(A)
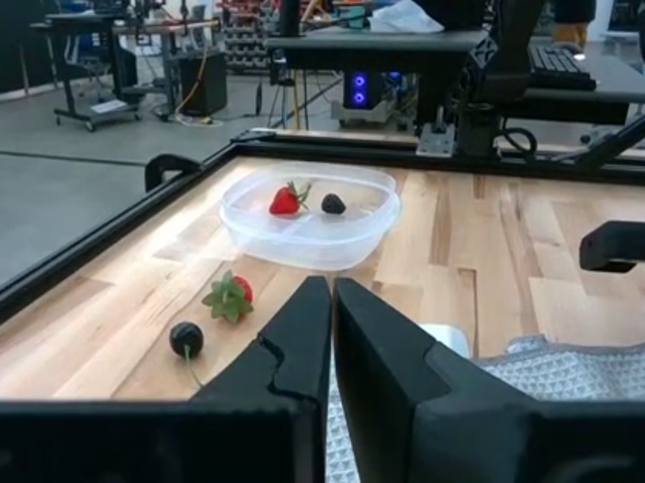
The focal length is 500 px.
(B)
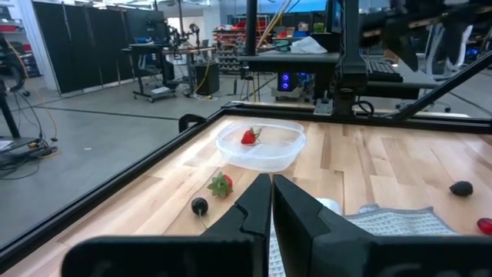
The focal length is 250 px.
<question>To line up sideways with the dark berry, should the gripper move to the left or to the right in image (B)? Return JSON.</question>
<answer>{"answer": "right"}</answer>
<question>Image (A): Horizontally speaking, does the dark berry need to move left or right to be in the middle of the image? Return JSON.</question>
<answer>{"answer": "right"}</answer>
